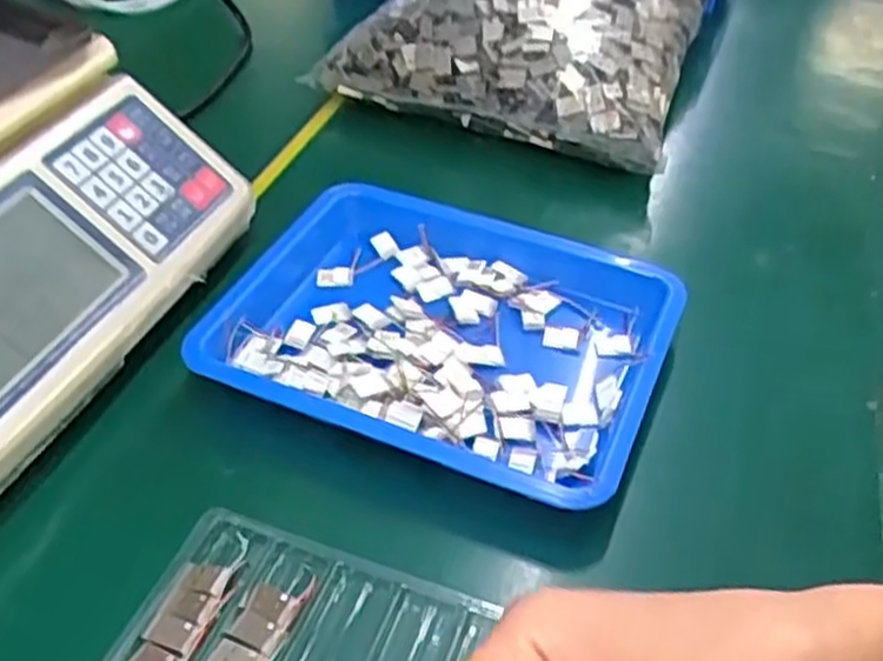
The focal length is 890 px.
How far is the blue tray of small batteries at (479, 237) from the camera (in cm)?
45.7
